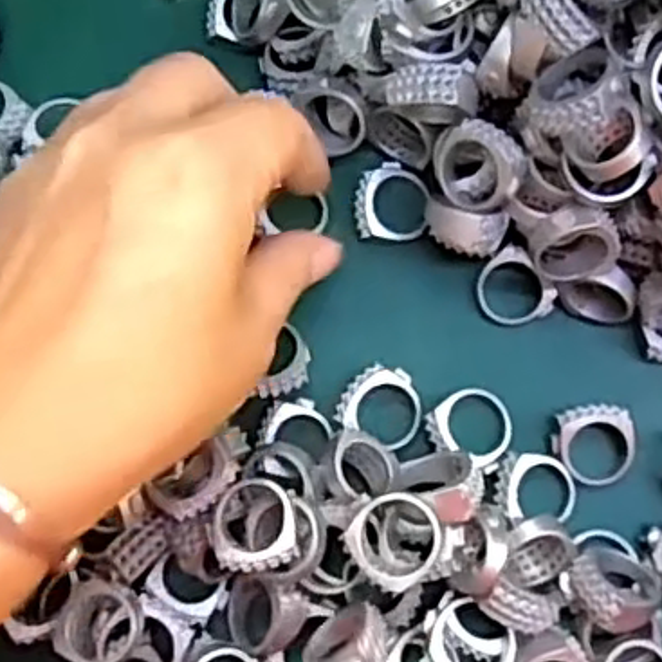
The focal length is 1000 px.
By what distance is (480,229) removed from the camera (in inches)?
10.92

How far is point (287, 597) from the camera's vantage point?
0.28 m

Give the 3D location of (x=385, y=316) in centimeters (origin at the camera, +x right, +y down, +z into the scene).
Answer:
(1.7, -0.5, 30.5)

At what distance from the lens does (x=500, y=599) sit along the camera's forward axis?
273 millimetres

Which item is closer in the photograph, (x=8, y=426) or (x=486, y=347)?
(x=8, y=426)

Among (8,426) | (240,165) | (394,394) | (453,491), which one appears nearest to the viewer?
(8,426)

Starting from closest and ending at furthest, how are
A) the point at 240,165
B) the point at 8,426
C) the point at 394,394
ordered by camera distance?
1. the point at 8,426
2. the point at 240,165
3. the point at 394,394

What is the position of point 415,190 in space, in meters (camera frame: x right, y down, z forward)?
(0.026, -0.043, 0.305)

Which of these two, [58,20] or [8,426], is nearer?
[8,426]

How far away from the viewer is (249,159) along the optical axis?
22.2 centimetres

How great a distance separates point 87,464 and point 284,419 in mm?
98

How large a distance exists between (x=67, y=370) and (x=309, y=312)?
0.12 metres

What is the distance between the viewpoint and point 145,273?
20.7 cm

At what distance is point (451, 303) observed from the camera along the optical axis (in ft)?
1.00

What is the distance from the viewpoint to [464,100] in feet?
0.88

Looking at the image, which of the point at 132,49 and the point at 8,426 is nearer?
the point at 8,426

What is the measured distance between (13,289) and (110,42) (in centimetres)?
14.3

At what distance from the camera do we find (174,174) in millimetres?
207

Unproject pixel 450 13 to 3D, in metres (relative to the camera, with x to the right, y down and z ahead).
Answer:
(0.032, -0.084, 0.261)

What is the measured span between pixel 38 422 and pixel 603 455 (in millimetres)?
170

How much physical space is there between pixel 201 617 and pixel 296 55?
6.60 inches

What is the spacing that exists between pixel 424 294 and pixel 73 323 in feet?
0.43

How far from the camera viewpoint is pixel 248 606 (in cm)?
29.3
